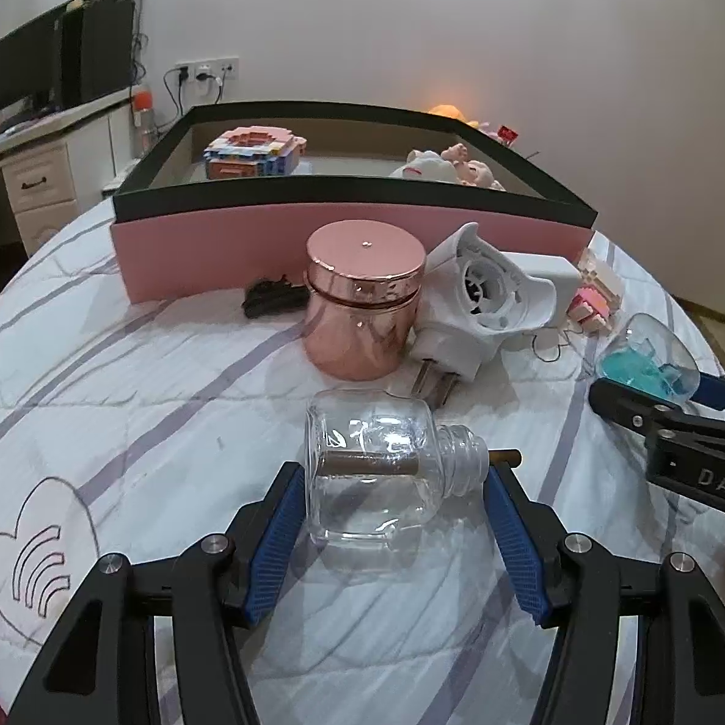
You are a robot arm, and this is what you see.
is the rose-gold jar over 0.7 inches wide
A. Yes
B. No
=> A.
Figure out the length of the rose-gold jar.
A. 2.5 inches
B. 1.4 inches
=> A.
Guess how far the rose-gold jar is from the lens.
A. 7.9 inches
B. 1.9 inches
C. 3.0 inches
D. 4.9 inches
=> D.
